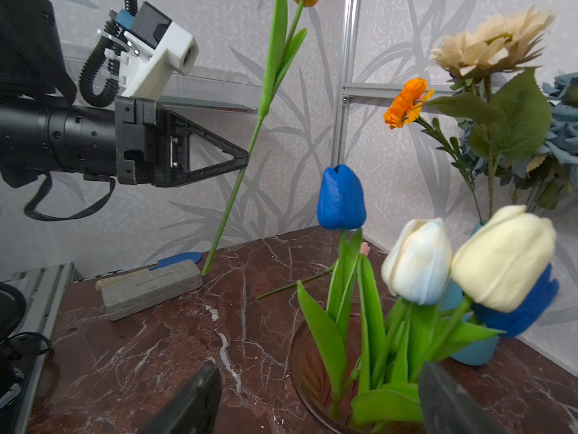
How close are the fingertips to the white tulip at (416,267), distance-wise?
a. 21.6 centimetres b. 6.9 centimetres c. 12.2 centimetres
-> b.
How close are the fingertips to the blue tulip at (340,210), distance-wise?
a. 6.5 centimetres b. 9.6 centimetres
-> b.
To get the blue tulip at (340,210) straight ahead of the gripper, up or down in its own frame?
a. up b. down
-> a.
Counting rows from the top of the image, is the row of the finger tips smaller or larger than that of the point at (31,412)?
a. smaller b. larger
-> a.
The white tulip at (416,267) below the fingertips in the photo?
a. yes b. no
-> b.
